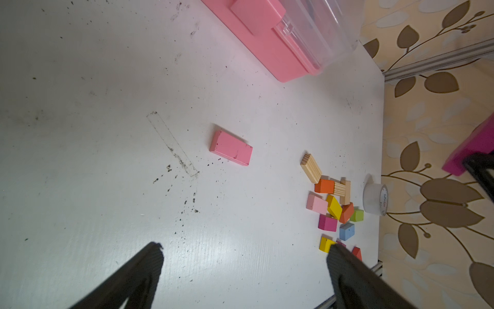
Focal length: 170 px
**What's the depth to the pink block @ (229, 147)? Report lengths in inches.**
9.2 inches.

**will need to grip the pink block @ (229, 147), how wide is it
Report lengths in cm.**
3.0 centimeters.

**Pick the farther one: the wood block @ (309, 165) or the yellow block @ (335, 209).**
The yellow block.

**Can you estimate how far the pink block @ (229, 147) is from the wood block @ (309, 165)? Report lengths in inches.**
7.8 inches.

